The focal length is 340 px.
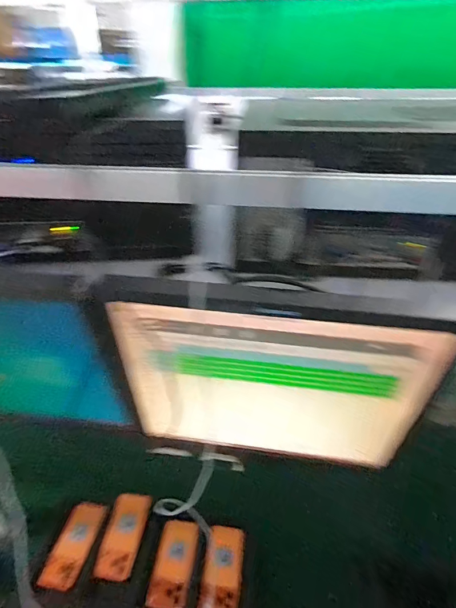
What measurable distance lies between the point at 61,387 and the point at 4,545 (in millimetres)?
372

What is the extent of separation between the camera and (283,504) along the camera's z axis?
77.7 cm

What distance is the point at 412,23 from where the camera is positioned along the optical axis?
99.9 centimetres

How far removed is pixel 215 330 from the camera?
0.36m

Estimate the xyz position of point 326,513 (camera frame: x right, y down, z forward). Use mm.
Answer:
(209, 443, 722)

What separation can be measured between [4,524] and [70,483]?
15.5 centimetres

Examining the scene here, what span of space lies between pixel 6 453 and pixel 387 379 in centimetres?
82.7

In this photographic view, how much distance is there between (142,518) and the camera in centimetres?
79.9

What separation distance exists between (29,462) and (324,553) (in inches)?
27.11

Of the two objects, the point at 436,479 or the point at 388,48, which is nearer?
the point at 436,479

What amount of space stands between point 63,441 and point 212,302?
0.74m

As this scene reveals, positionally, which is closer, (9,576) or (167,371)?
(167,371)

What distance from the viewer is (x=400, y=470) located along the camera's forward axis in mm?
660

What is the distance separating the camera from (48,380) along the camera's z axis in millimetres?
768

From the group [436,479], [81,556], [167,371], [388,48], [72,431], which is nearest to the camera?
[167,371]

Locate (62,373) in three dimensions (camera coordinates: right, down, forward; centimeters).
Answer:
(-37.8, 15.8, 77.6)

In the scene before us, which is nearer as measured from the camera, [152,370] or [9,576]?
[152,370]

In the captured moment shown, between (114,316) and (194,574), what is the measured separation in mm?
672

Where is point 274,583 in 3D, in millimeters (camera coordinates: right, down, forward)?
(96, 574, 702)

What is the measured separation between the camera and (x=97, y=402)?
2.838ft

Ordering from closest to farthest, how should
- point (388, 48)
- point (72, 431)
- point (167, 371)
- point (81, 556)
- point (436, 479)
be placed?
point (167, 371), point (436, 479), point (81, 556), point (72, 431), point (388, 48)

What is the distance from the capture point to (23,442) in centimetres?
79.0

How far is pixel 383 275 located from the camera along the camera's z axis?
45.1 centimetres
